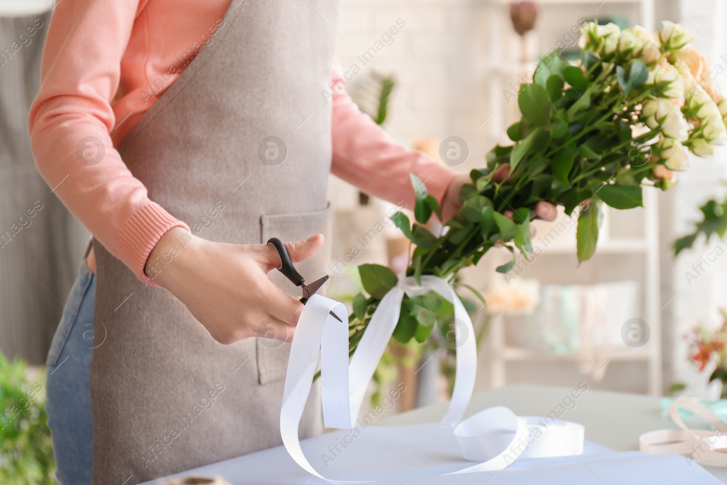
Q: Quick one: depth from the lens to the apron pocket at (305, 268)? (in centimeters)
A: I'd say 98.5 centimeters.
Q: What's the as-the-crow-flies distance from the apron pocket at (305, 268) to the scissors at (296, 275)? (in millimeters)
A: Best guess: 195 millimeters.
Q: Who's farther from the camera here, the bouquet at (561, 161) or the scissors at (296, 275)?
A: The bouquet, by depth.
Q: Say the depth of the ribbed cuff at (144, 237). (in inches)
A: It's about 31.1 inches away.
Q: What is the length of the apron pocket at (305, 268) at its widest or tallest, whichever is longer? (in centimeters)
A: Looks like 20.1 centimeters.
